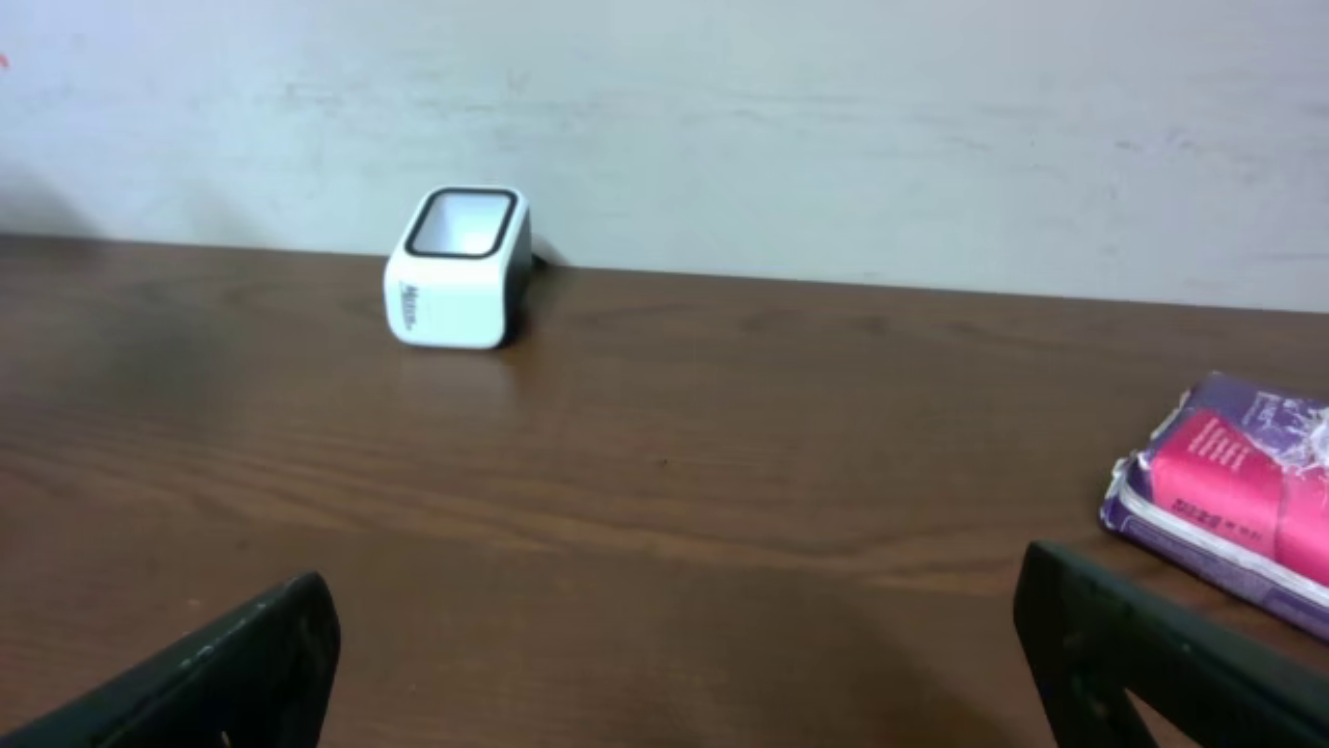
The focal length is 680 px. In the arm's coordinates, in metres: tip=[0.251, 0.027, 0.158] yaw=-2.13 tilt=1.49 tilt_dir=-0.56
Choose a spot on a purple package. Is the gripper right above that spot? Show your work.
Purple package: at (1219, 491)
Where the gripper would land: below the picture
Gap right in the picture ≈ 0.251 m
Gap up in the picture ≈ 0.172 m
Picture right, in the arm's axes = (cos(yaw), sin(yaw)) = (cos(-2.13), sin(-2.13)) = (-0.531, -0.848)
Picture up, in the arm's axes = (-sin(yaw), cos(yaw)) = (0.848, -0.531)
Move = gap right × picture right + gap up × picture up = 0.251 × (-0.531, -0.848) + 0.172 × (0.848, -0.531) = (0.013, -0.304) m
Target = tip + move = (0.251, 0.027) + (0.013, -0.304) = (0.264, -0.277) m
Distance to move = √(0.013² + (-0.304)²) = 0.304 m
Lined up (within 0.02 m)? 0.304 ≥ 0.02, so no
